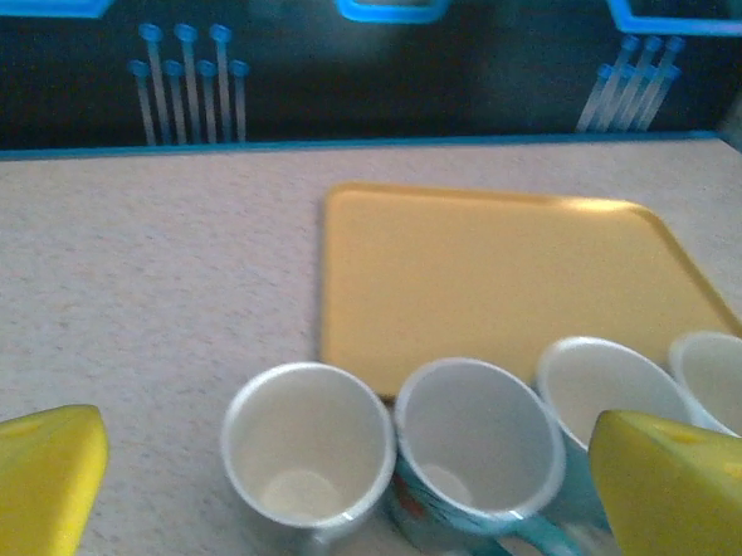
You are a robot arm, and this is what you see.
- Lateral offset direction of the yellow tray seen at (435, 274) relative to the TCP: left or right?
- right
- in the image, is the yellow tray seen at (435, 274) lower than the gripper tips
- no
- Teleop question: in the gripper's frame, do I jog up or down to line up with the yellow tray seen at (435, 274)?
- down
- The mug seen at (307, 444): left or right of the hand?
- left
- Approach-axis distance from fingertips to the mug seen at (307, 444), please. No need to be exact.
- roughly 139 mm
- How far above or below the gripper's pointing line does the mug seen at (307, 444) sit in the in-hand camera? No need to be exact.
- down 157 mm
